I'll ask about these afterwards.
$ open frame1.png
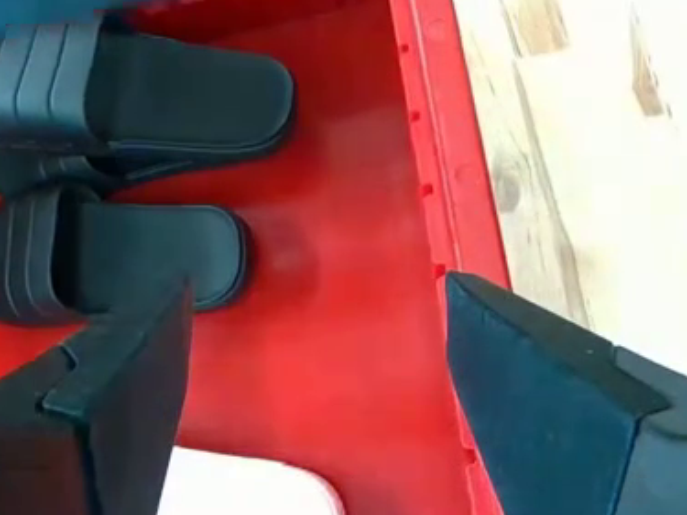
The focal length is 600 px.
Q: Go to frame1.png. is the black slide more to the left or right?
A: Left.
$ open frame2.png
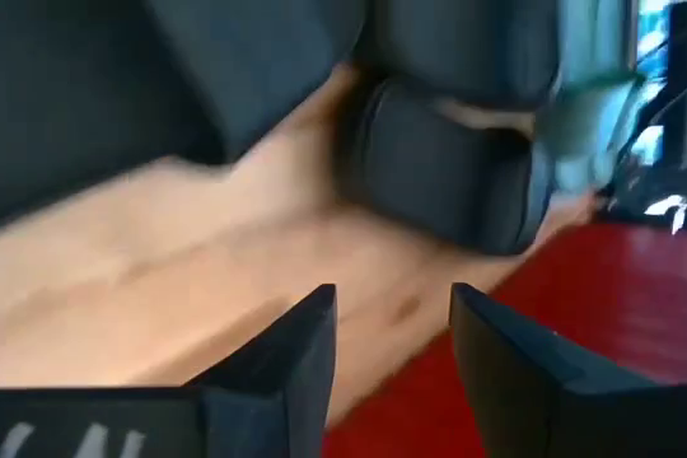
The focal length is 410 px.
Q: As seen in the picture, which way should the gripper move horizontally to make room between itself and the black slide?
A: Left.
